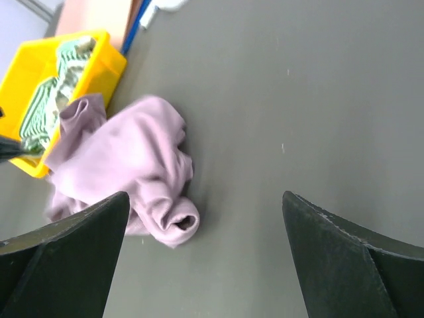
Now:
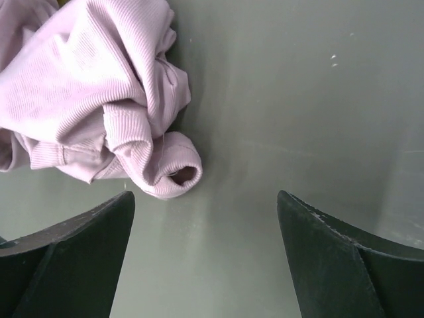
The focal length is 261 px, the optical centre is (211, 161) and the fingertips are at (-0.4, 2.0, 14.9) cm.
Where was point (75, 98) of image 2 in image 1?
[120, 174]
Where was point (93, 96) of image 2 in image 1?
[132, 173]
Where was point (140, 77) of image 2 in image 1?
[161, 160]
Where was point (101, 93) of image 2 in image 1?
[137, 171]
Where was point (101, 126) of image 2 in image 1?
[134, 193]
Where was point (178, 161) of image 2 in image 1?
[182, 212]
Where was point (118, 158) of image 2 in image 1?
[140, 216]
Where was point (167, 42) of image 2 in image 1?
[178, 138]
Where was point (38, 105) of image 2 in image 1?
[93, 180]
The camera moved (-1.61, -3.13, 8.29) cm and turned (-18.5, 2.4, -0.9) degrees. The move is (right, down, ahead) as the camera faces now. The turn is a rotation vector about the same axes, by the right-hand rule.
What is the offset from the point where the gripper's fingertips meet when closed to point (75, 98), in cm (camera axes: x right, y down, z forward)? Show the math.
In image 1: (120, 174)
Lens distortion: small
With the camera's turn undone = (120, 174) rotated by (18.5, -2.4, 0.9) degrees = (104, 86)
Shift in x = 104 − 75 = 29 px
Pixels from centre = 104 − 211 = -107 px
Depth = (focal length × move right − pixels from centre × move ahead) ÷ shift = (261 × (-1.61) − (-107) × 8.29) ÷ 29 = (-420.21 − (-887.03)) ÷ 29 = 466.82 ÷ 29 = 16.1 cm
Right of the camera = (x − centre x) × depth ÷ focal length = (75 − 211) × 16.1 ÷ 261 = -8.4 cm
Down from the camera = (y − centre y) × depth ÷ focal length = (98 − 161) × 16.1 ÷ 261 = -3.9 cm
From the fingertips = (right, down, depth) − fingertips = (-8.4, -3.9, 16.1) − (-0.4, 2.0, 14.9) = (-8.0, -5.9, 1.2) cm
Between the fingers? no
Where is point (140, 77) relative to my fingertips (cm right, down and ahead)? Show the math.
In image 1: (161, 160)
Lens distortion: small
With the camera's turn undone = (161, 160) rotated by (18.5, -2.4, 0.9) degrees = (147, 71)
Shift in x = 147 − 140 = 7 px, too small to triangulate
Estimated depth ≈ 16.6 cm
Right of the camera = (x − centre x) × depth ÷ focal length = (140 − 211) × 16.6 ÷ 261 = -4.5 cm
Down from the camera = (y − centre y) × depth ÷ focal length = (77 − 161) × 16.6 ÷ 261 = -5.3 cm
From the fingertips = (right, down, depth) − fingertips = (-4.5, -5.3, 16.6) − (-0.4, 2.0, 14.9) = (-4.1, -7.3, 1.7) cm
Between the fingers? no
